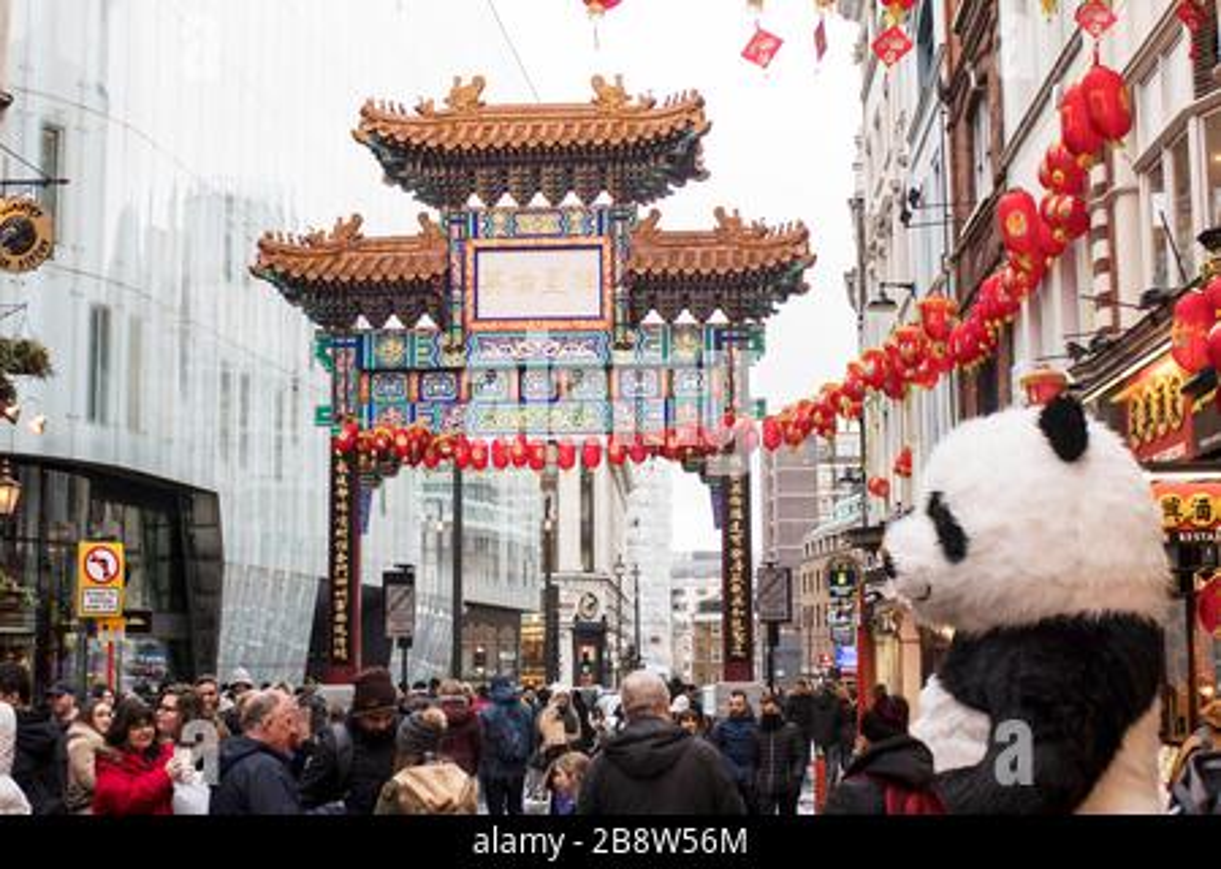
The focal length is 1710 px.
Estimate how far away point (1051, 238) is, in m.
14.992
